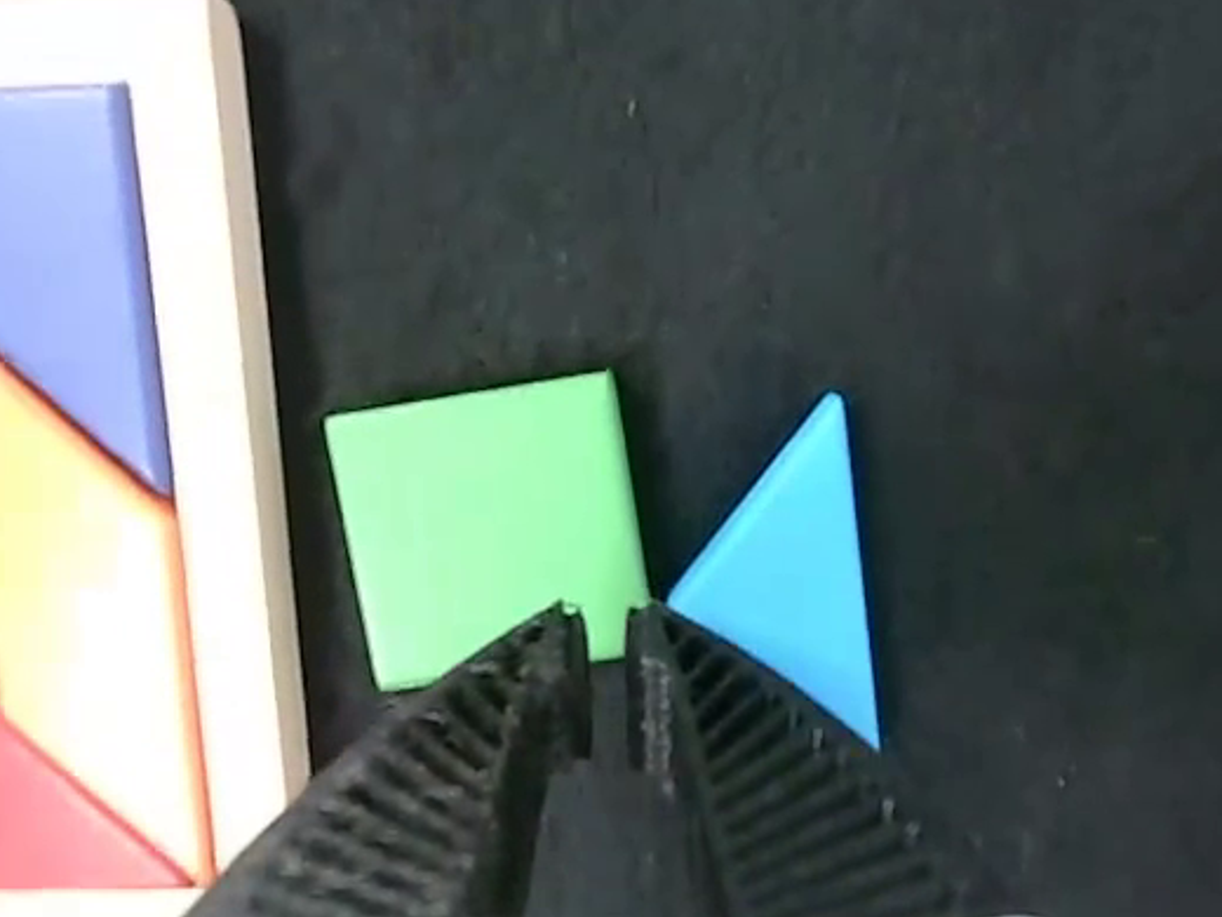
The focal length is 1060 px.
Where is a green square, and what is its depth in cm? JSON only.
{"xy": [485, 501], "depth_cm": 13.4}
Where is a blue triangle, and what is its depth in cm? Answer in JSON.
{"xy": [771, 584], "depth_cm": 13.5}
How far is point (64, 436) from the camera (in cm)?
13.3
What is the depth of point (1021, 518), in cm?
14.1
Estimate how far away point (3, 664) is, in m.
0.138
